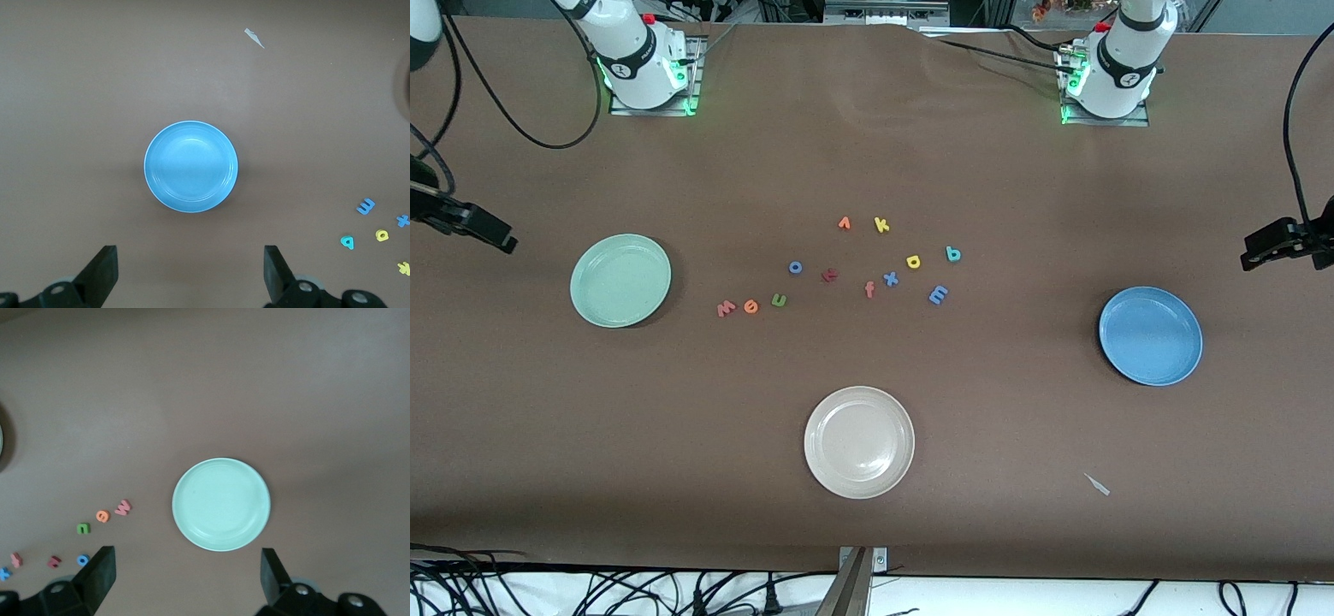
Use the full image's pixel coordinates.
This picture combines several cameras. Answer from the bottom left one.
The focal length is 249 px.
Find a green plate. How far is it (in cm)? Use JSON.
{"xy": [221, 504], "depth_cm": 52.7}
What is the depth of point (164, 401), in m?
0.505
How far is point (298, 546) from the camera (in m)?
0.538
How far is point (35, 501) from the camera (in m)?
0.546
